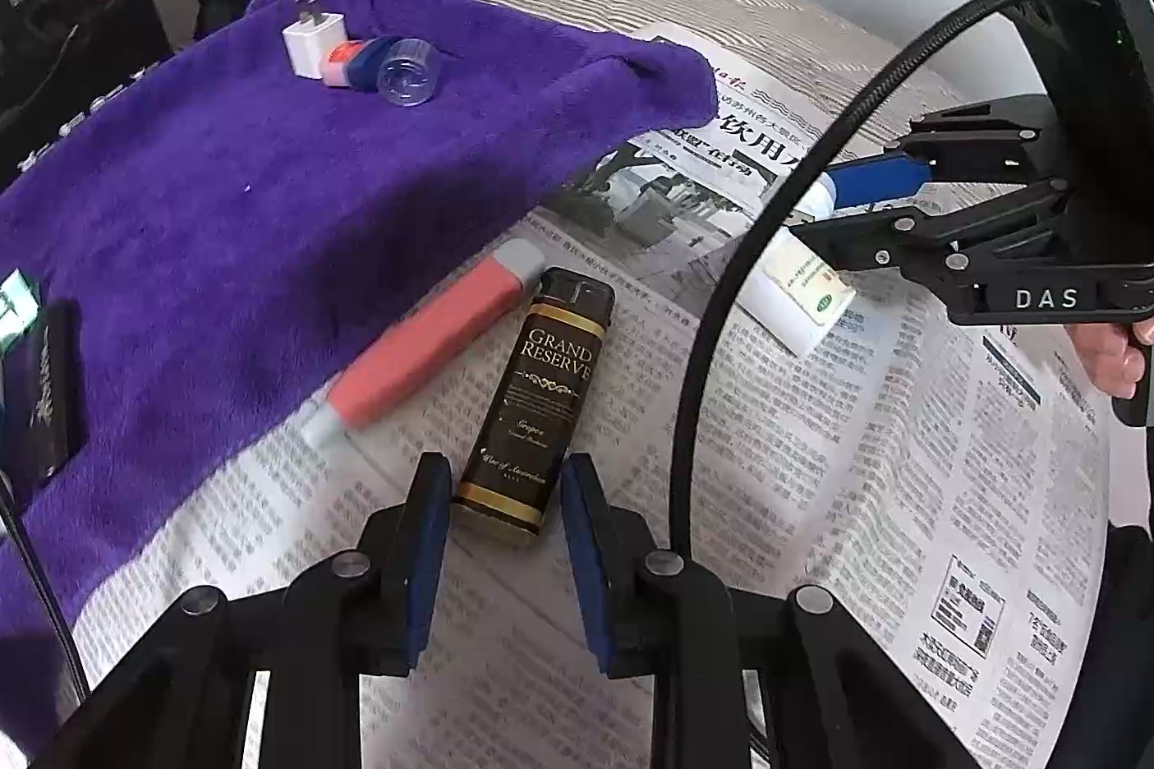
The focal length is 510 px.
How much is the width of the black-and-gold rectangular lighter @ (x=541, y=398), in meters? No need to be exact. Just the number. 0.02
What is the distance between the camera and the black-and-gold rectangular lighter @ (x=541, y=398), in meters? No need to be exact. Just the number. 0.13
